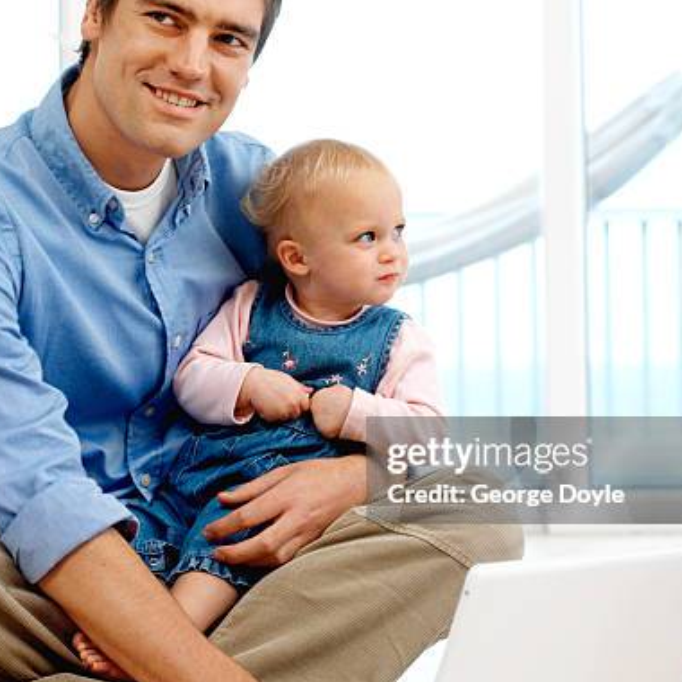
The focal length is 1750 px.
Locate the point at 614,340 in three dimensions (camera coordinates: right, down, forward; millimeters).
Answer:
(622, -3, 4014)

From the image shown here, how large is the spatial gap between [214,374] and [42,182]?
9.0 inches

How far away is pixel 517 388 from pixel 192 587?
5427mm

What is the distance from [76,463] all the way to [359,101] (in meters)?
3.03

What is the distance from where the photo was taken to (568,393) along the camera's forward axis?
388 cm

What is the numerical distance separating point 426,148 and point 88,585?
10.1ft

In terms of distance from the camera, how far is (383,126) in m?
4.32

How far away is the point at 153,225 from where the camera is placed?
160 cm

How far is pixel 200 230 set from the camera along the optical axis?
64.3 inches

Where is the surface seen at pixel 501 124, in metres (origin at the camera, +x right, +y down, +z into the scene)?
(0.40, -0.53, 4.32)

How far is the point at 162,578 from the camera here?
154cm

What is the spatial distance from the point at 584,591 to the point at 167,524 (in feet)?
1.62

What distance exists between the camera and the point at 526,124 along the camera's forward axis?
4098 mm

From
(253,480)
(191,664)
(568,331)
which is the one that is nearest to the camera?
(191,664)

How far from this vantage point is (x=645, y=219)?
4258 mm

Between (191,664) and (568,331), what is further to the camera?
(568,331)

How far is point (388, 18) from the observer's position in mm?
4244

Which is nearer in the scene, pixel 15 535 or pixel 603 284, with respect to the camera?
pixel 15 535

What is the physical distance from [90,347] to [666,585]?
0.54 metres

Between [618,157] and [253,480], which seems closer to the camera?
[253,480]

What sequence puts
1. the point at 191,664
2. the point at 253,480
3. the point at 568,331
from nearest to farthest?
the point at 191,664 → the point at 253,480 → the point at 568,331

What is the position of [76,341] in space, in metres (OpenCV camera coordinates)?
(-0.23, 0.00, 1.51)

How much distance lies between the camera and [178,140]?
1.51 meters
